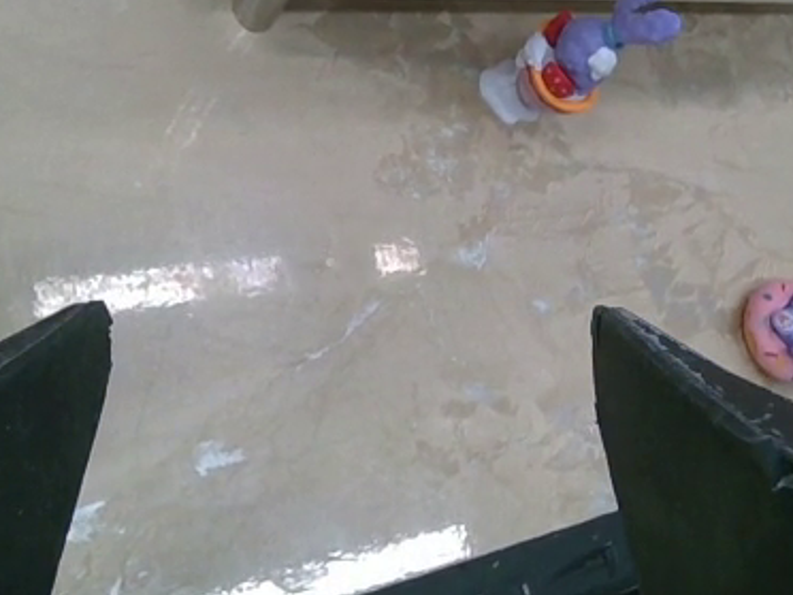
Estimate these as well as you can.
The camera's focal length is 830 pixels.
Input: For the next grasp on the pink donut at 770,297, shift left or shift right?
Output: right
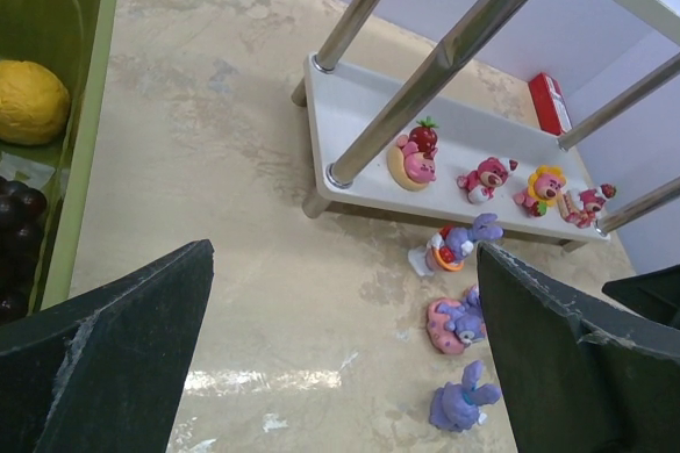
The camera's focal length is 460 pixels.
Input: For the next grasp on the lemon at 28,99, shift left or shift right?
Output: left
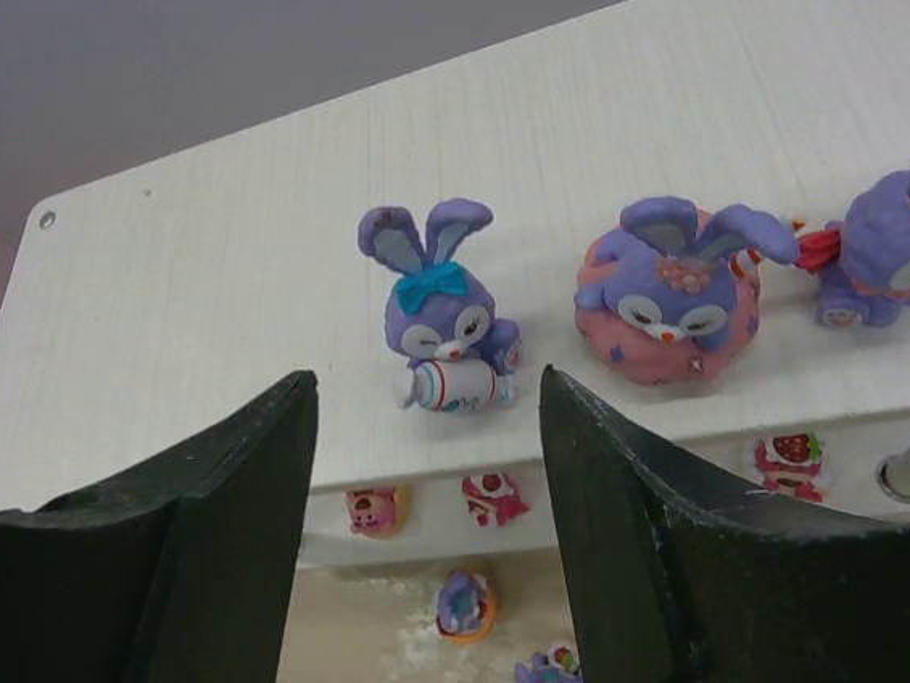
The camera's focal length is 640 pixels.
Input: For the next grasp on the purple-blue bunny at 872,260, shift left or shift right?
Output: right
